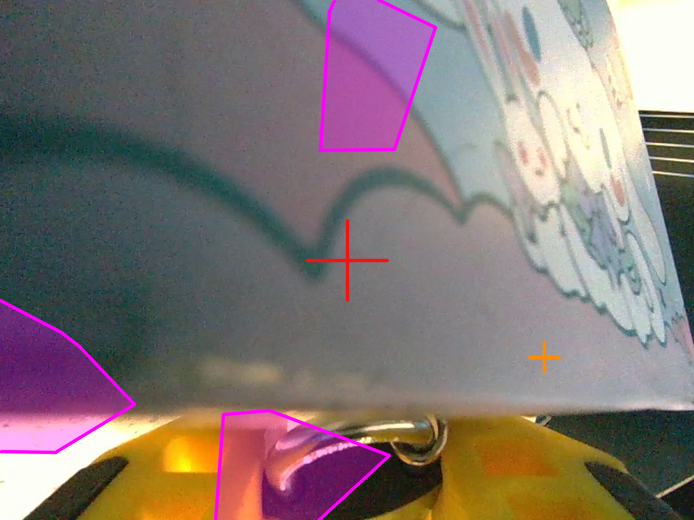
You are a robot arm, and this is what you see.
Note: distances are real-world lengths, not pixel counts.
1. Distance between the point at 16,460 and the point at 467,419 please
About 13cm
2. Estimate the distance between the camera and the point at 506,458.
About 6cm
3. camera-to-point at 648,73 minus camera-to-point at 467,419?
About 32cm
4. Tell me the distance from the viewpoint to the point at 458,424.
About 7cm
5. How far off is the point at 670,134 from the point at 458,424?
About 64cm
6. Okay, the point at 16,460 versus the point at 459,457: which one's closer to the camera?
The point at 459,457
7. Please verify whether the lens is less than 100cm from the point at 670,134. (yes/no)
Yes
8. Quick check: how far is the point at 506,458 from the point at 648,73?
About 47cm
